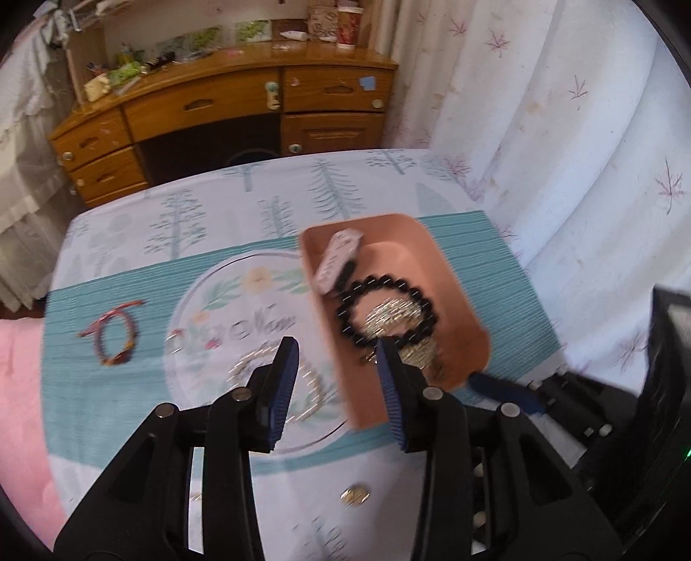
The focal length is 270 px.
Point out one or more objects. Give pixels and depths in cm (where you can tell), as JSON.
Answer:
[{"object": "white watch", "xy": [337, 259], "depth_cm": 21.7}, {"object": "pearl necklace", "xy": [315, 387]}, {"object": "worktop", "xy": [268, 207], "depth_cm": 31.4}, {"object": "black bead bracelet", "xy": [387, 313]}, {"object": "pink tray", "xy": [450, 278], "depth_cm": 23.1}, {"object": "red cord bracelet", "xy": [115, 337]}]

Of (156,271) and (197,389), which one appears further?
(156,271)

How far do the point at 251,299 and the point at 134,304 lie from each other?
0.461ft

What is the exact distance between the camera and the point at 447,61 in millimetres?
475

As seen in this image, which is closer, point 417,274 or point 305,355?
point 305,355

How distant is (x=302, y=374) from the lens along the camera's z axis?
21.4 centimetres

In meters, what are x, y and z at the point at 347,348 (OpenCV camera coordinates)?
(0.008, 0.067, 0.223)

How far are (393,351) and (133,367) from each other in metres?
0.248

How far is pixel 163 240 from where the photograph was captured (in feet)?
0.899

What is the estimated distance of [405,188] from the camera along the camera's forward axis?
0.359 metres

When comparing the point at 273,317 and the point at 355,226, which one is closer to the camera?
the point at 273,317

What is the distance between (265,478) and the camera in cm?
16.0

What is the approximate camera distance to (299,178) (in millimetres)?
348

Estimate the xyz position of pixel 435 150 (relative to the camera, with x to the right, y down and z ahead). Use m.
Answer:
(0.239, -0.297, 0.579)

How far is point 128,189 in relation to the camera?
0.695m

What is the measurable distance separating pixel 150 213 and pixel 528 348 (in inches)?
20.21

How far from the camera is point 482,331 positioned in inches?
7.84

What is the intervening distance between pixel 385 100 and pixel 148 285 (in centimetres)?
82.1
